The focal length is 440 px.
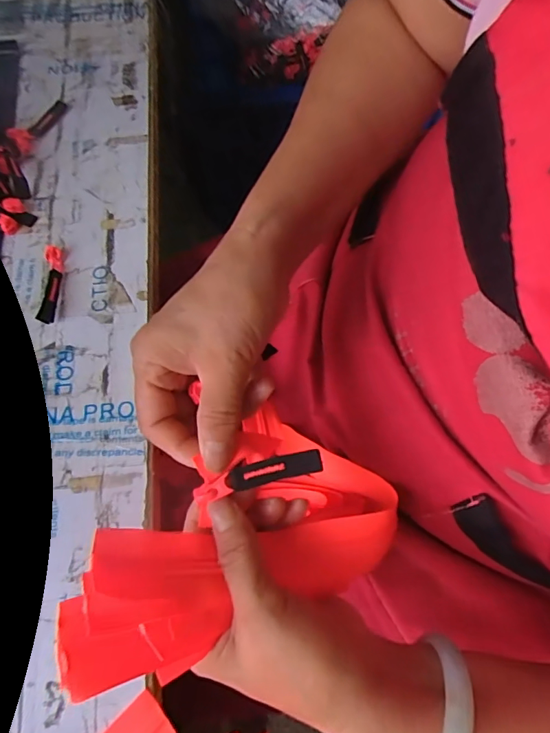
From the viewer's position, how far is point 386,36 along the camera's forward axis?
279 millimetres

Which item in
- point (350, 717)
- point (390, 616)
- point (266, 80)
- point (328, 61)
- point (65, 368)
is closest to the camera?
point (350, 717)

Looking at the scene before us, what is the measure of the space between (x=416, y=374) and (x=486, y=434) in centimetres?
5.7

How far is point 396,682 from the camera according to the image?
0.207 metres

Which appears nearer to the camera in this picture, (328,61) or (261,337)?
(261,337)

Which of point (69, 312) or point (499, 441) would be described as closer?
point (499, 441)

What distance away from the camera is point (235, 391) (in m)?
0.225

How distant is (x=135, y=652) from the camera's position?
0.605ft

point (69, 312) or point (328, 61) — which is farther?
point (69, 312)

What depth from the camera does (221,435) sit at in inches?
8.99

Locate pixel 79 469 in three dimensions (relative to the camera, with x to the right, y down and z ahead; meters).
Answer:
(-0.140, 0.073, 0.316)

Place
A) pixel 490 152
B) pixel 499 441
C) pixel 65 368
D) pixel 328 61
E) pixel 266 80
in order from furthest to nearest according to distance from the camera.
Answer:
pixel 266 80 > pixel 65 368 > pixel 328 61 > pixel 499 441 > pixel 490 152

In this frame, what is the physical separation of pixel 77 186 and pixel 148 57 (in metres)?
0.170

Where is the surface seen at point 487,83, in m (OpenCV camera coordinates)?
(0.083, -0.111, 0.173)

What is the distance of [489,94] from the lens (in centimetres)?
17.2

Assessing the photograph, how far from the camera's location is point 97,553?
0.652 feet

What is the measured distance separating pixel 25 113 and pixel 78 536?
15.55 inches

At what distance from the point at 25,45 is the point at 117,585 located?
53.8 cm

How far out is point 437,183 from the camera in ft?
0.811

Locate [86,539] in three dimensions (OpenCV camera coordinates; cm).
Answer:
(-12.8, 11.7, 30.0)

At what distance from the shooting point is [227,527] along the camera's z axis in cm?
22.0

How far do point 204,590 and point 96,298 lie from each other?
0.249m

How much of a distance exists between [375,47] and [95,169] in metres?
0.264
